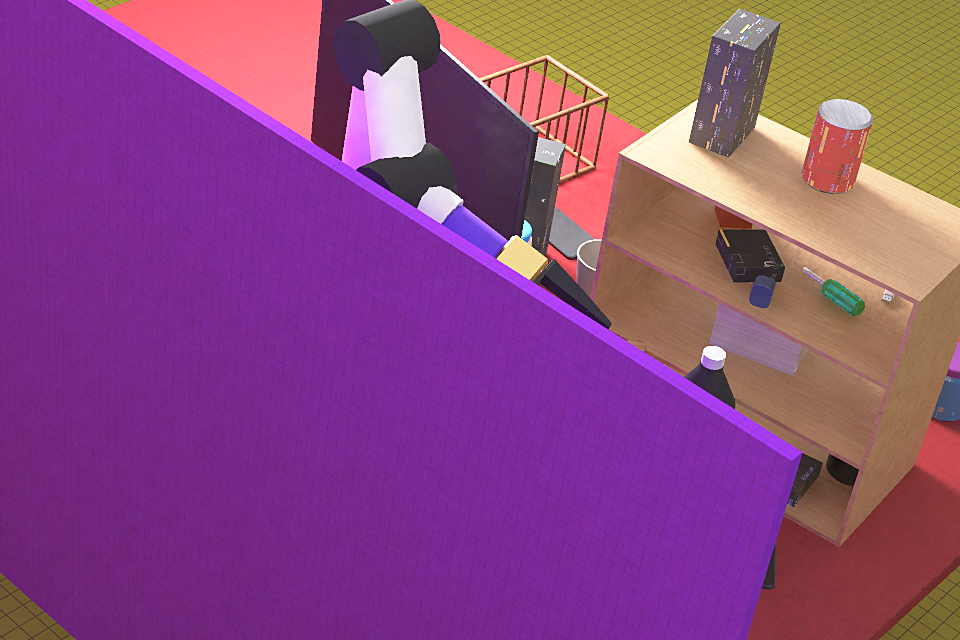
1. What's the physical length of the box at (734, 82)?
approx. 0.20 m
